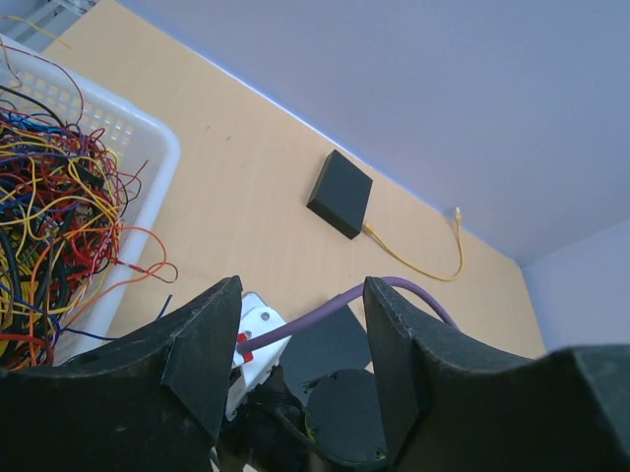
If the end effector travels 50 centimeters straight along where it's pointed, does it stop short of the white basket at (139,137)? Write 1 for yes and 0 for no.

0

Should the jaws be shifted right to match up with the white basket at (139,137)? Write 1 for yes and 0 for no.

0

